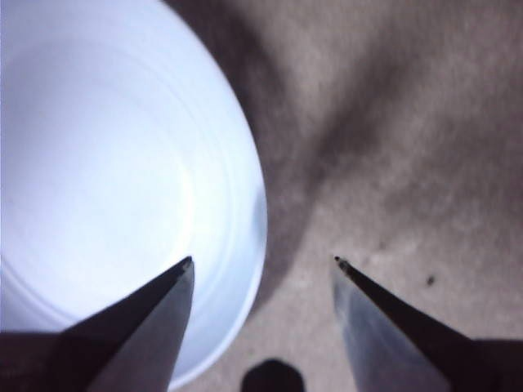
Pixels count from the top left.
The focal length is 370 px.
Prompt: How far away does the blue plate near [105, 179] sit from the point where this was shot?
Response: Its depth is about 18.4 cm.

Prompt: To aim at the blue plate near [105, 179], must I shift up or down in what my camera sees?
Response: Up, as the camera sees it.

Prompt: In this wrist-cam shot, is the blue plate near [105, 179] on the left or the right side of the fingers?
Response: Left.

